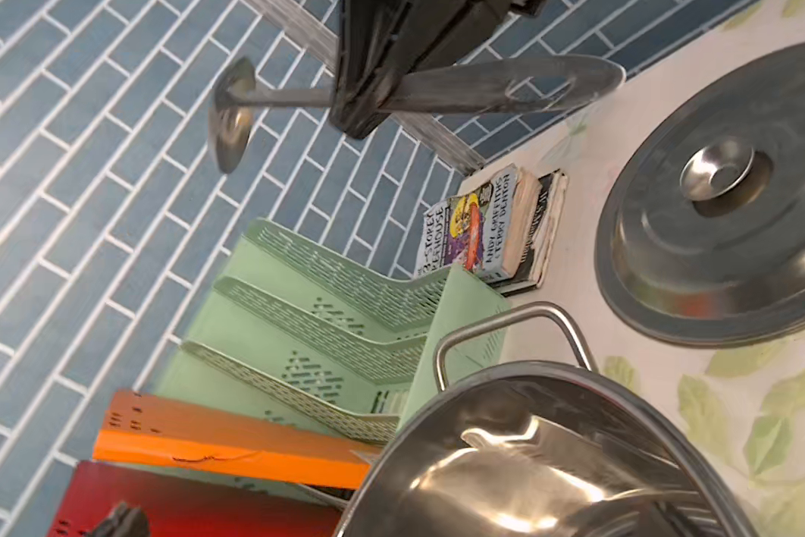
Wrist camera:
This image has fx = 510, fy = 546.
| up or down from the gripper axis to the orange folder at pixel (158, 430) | down |
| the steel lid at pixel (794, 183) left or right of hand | right |
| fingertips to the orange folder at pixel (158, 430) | 38.0 centimeters |
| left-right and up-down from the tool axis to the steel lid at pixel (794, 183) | 28.1 centimeters right and 4.8 centimeters down |
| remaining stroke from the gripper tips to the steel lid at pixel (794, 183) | 26.6 centimeters |
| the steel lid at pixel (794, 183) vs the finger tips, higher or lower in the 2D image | higher |
